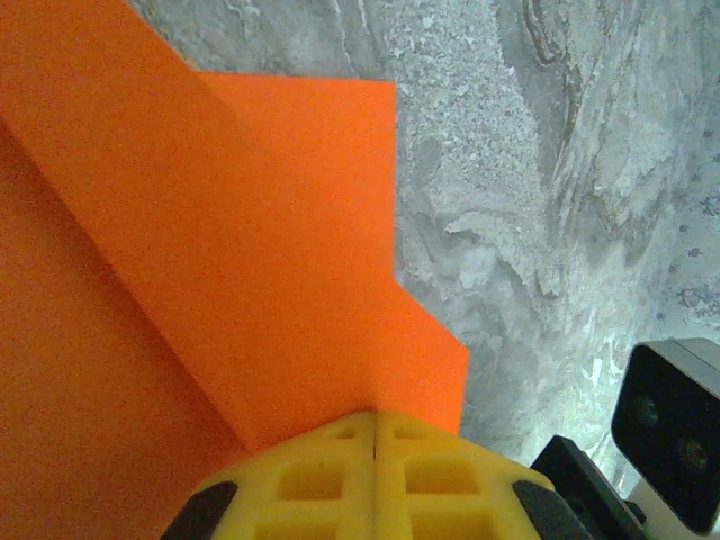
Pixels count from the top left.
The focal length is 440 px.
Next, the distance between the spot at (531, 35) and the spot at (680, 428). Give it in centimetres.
~13.0 cm.
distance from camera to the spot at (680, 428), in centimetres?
~12.4 cm.
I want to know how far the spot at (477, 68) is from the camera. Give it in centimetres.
~12.7 cm.
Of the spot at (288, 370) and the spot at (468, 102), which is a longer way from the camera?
The spot at (468, 102).
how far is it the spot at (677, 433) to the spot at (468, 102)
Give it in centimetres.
~11.2 cm.
